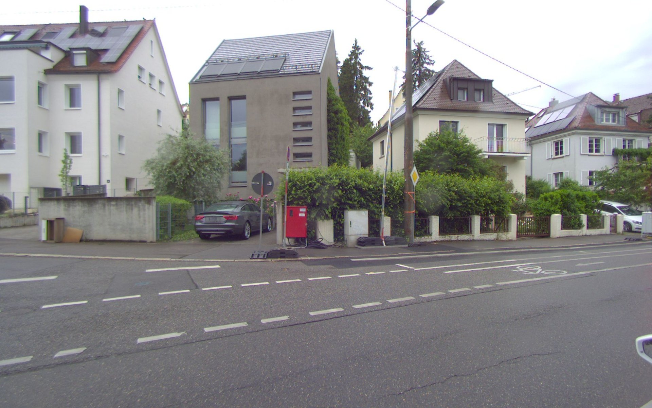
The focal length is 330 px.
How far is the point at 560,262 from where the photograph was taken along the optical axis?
29.5 ft

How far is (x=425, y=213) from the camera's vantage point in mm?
13755

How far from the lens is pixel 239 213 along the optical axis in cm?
1192

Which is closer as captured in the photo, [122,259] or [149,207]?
[122,259]

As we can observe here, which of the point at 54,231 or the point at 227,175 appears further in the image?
the point at 227,175

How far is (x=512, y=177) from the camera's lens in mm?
25207

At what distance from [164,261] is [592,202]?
22.5 meters

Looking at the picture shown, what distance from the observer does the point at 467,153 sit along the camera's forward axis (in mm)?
18633

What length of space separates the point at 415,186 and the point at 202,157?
9313 mm

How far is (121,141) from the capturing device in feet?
76.4

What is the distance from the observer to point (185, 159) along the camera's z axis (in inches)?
571

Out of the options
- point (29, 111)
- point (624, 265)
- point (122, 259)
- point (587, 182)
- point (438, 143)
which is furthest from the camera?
point (587, 182)

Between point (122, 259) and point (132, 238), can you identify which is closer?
point (122, 259)

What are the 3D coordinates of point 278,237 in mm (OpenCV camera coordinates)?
(-1681, 1019, 11271)

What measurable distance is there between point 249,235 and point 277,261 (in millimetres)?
4818

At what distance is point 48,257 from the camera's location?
25.9 ft

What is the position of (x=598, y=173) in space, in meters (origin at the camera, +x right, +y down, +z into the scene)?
(21.40, -2.47, 26.50)

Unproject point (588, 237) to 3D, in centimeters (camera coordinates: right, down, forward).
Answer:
(1270, 144, 1631)

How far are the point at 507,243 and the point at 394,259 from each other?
607cm

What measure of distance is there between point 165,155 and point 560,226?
790 inches

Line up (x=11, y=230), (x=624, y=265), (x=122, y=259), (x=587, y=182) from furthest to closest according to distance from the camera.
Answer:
(x=587, y=182)
(x=11, y=230)
(x=624, y=265)
(x=122, y=259)

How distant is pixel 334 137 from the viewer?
21.2 m

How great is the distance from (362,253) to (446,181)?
253 inches
